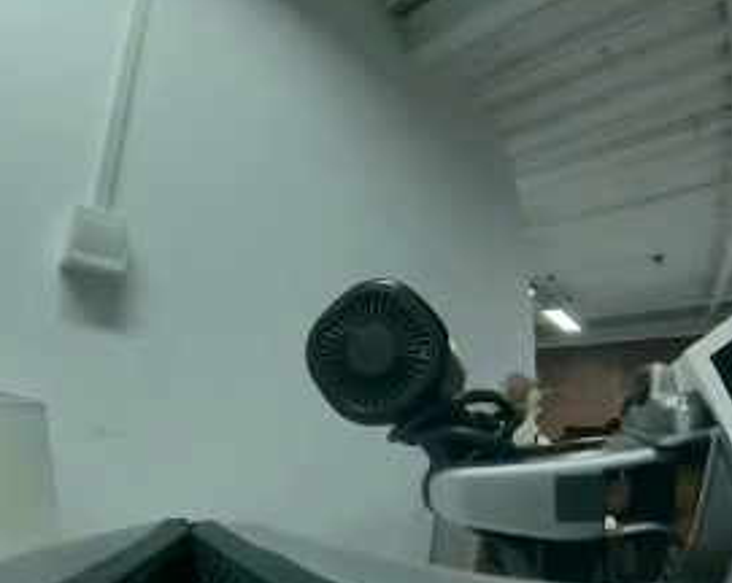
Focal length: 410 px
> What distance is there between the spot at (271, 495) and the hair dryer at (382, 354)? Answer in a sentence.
The real-world distance between the spot at (271, 495) and the hair dryer at (382, 354) is approximately 59.5 cm.
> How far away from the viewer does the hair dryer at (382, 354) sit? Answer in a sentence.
The hair dryer at (382, 354) has a depth from the camera of 20.5 cm.
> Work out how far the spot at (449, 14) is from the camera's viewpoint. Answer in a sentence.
The z-distance from the camera to the spot at (449, 14) is 147.3 cm.
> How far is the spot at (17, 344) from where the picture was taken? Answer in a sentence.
The spot at (17, 344) lies at roughly 37.6 cm from the camera.
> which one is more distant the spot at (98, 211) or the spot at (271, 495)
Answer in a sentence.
In this photo, of the spot at (98, 211) and the spot at (271, 495), the more distant one is the spot at (271, 495).
